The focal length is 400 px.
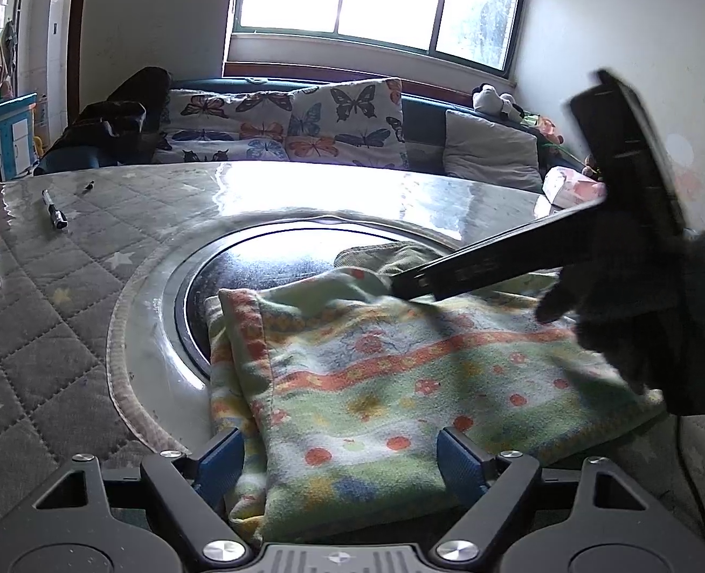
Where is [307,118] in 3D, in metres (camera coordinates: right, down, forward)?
(-0.205, -0.800, 1.766)

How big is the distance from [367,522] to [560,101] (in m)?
2.936

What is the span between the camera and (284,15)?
7.510ft

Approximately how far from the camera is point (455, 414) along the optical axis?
0.174 metres

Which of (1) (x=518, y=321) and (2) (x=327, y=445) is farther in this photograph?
(1) (x=518, y=321)

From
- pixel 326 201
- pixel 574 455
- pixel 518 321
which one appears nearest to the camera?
pixel 574 455

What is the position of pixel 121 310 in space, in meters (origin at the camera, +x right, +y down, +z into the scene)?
(-0.148, 0.012, 0.226)

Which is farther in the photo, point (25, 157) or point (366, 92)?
point (25, 157)

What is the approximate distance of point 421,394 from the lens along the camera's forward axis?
0.600ft

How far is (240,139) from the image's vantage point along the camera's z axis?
167.4cm

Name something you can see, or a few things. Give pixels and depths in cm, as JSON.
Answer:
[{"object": "grey quilted star-print table", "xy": [15, 348], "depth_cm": 17.8}]

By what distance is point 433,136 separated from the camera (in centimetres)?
204.0

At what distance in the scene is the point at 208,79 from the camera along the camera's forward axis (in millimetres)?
1726

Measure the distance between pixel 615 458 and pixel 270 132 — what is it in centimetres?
182.6

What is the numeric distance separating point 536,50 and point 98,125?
2882 mm

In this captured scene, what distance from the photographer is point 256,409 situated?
0.166 meters

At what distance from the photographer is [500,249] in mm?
196

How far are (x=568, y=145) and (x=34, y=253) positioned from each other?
277.0cm
